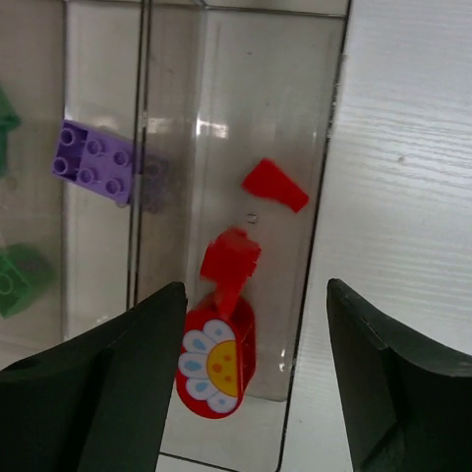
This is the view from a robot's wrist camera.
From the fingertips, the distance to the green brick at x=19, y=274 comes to 16.5 centimetres.
